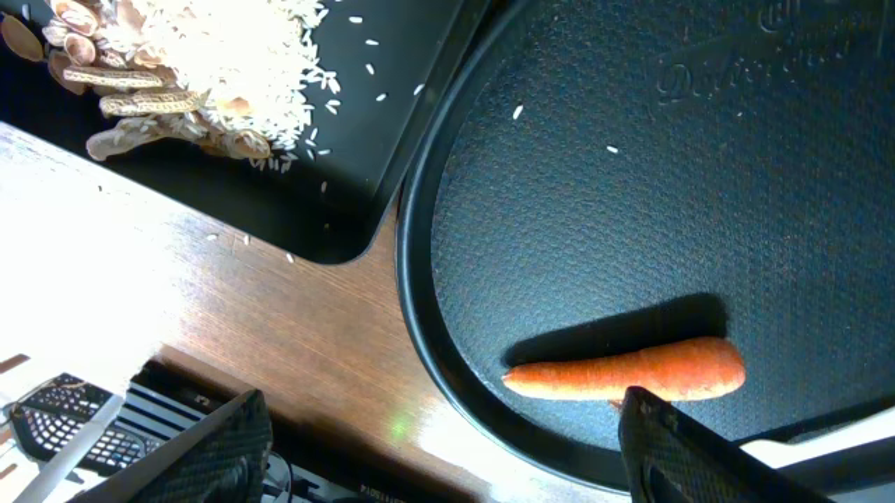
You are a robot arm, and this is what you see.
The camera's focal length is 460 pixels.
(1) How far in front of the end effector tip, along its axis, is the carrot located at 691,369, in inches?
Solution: Roughly 4.7 inches.
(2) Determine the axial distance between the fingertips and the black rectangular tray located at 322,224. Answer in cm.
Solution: 14.2 centimetres or so.
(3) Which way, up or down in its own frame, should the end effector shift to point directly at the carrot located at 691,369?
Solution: Shift down.
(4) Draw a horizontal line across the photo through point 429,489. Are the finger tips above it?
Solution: Yes.
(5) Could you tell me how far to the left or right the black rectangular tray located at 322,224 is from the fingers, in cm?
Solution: It's 6.3 centimetres left.
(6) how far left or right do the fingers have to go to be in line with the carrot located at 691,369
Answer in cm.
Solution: For the carrot located at 691,369: 13.0 centimetres right.
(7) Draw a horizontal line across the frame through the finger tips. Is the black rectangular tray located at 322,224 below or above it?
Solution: The black rectangular tray located at 322,224 appears above the finger tips in the frame.
